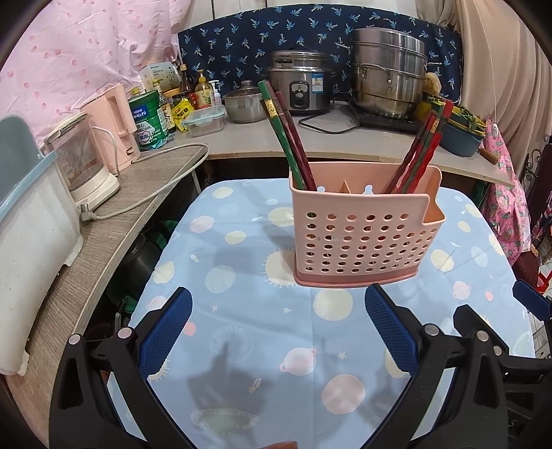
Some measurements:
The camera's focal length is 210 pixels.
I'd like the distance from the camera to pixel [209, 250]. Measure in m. Approximately 0.334 m
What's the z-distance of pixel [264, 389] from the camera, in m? Approximately 0.178 m
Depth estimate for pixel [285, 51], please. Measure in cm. Approximately 57.5 cm
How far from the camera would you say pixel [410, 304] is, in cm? Approximately 22.8 cm
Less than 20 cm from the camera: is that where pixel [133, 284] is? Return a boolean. False
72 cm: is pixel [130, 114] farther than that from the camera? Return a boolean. False
